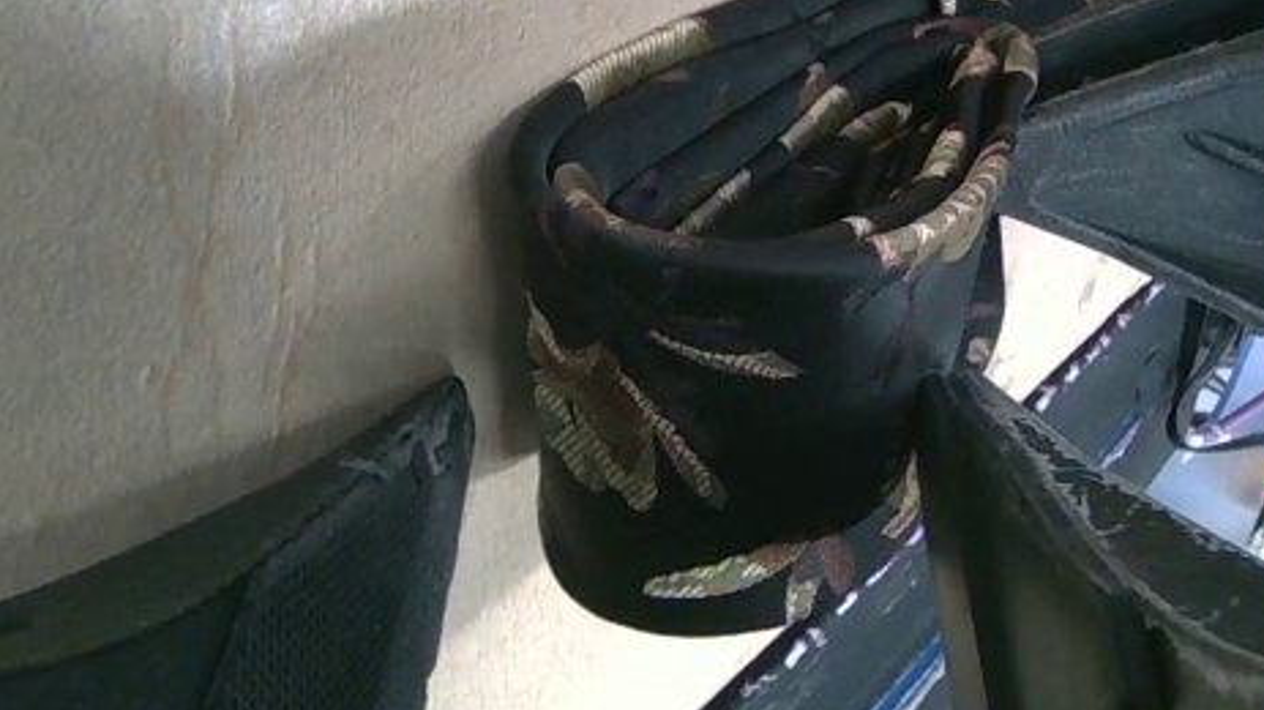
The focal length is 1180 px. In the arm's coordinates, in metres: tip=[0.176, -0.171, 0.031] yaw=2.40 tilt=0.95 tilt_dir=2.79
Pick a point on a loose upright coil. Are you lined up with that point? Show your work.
Loose upright coil: at (752, 329)
Going straight down, the gripper lands at: (715, 400)
Gap right in the image: about -0.008 m, after correcting for the viewing angle (in raw pixels, the point is right of the landing spot)
Gap up in the image: about 0.022 m
Image right, in the arm's axes = (cos(yaw), sin(yaw)) = (cos(2.40), sin(2.40)) = (-0.737, 0.675)
Image up, in the arm's axes = (-sin(yaw), cos(yaw)) = (-0.675, -0.737)
Move = gap right * image right + gap up * image up = -0.008 * (-0.737, 0.675) + 0.022 * (-0.675, -0.737) = (-0.009, -0.022) m
Goal = tip + move = (0.176, -0.171) + (-0.009, -0.022) = (0.167, -0.193) m
Distance to move = sqrt((-0.009)^2 + (-0.022)^2) = 0.024 m
Lined up (within 0.02 m)? 0.024 >= 0.02, so no
